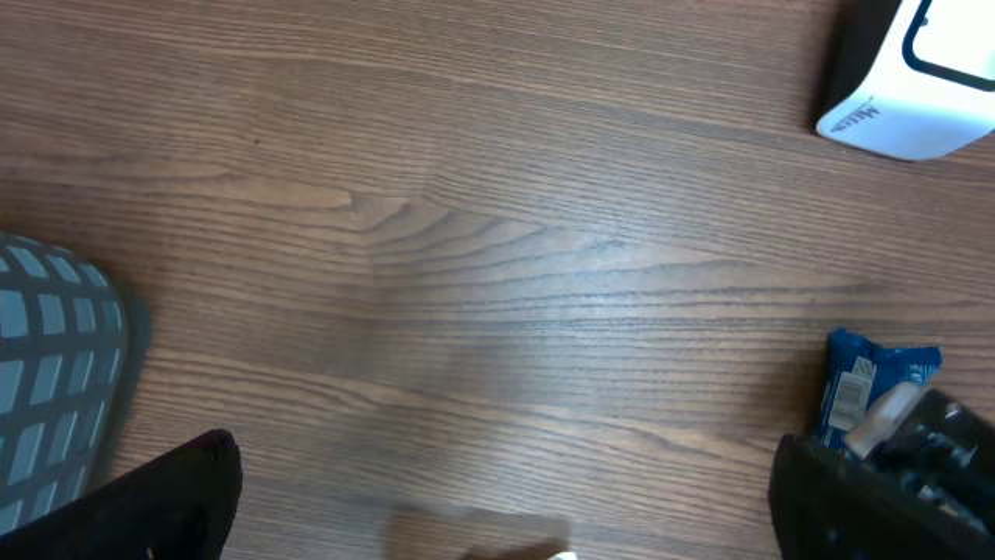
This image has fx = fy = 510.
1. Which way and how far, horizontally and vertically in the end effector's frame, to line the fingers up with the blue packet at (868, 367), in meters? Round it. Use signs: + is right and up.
[+0.24, -0.12]
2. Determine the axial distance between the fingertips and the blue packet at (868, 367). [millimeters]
195
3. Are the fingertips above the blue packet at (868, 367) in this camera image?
no
